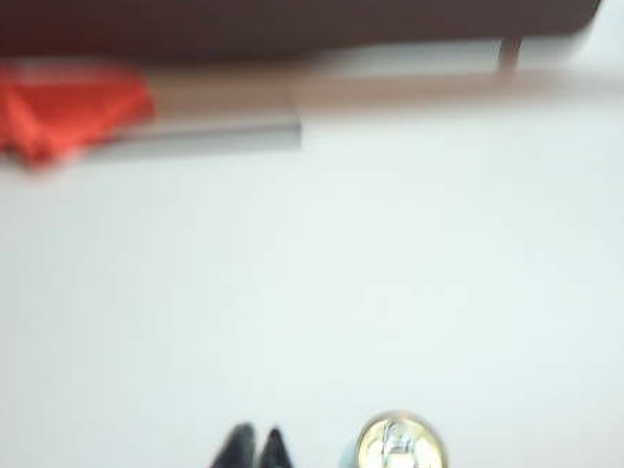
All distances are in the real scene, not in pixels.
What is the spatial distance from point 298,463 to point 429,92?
18.71 inches

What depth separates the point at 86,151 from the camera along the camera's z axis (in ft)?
1.983

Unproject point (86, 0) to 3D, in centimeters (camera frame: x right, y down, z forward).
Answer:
(-22.2, -23.1, 62.7)

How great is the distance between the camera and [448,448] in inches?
16.78

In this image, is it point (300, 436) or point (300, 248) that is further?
point (300, 248)

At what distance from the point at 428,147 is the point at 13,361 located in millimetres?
427

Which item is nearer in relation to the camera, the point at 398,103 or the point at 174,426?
the point at 174,426

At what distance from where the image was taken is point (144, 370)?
0.446 m

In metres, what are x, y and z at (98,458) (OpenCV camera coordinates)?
(-0.129, 0.136, 0.401)

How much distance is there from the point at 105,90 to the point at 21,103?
8.4 centimetres

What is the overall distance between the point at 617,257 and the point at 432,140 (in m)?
0.213

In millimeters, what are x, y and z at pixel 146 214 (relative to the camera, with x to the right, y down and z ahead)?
(-142, -17, 551)

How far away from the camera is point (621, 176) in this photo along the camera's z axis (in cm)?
65.6

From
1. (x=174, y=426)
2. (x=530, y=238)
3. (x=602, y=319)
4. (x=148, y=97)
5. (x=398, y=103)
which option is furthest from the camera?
(x=398, y=103)

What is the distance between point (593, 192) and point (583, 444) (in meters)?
0.286

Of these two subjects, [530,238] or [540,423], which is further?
[530,238]

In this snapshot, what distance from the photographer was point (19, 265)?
50.0 centimetres

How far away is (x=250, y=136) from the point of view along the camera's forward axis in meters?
0.646

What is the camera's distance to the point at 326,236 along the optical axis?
1.817 ft

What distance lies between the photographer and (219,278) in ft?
1.673

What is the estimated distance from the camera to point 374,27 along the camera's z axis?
0.730 m

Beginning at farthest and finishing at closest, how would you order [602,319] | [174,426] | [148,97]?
1. [148,97]
2. [602,319]
3. [174,426]

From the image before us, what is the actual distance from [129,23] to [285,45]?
17.2 centimetres
